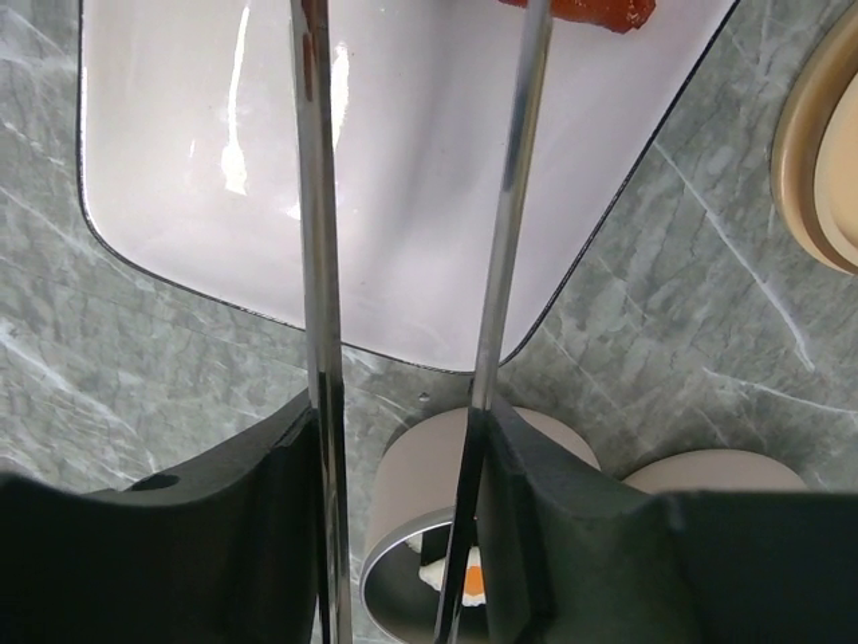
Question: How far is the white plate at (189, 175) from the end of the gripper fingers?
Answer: 9.8 cm

